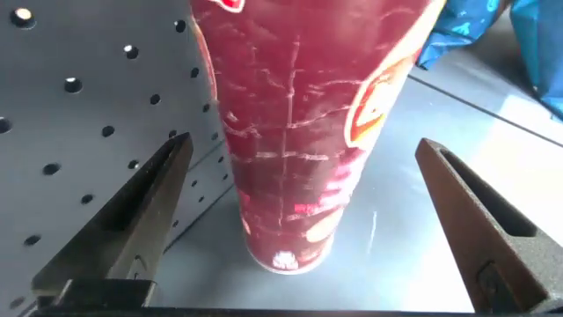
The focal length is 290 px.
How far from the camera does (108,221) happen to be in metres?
0.079

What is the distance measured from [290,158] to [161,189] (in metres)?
0.043

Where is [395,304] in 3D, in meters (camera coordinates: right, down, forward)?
(0.078, 0.098, 0.201)

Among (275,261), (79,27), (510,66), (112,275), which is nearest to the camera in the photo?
(112,275)

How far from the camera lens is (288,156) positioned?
8.4 cm

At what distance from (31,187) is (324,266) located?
0.175 meters

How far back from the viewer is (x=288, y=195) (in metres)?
0.100

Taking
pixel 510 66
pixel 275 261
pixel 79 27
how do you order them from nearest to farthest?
pixel 79 27
pixel 275 261
pixel 510 66

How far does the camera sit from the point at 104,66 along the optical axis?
0.108m

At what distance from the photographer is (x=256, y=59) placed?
0.208 ft

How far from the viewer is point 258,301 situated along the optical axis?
0.189 meters

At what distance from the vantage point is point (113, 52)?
0.109 m

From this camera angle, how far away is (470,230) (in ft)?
0.290

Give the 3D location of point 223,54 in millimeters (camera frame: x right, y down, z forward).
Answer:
(-14, -25, 67)

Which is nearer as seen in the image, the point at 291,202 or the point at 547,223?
the point at 291,202

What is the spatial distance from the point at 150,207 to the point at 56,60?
0.060m

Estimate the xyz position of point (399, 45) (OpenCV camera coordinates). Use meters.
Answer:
(0.025, -0.025, 0.061)

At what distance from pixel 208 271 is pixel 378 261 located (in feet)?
0.408

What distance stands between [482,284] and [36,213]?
16.1 cm

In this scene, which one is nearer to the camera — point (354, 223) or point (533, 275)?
point (533, 275)

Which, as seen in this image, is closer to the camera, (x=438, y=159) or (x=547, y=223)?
(x=438, y=159)

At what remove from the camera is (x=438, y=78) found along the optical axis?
0.344 m
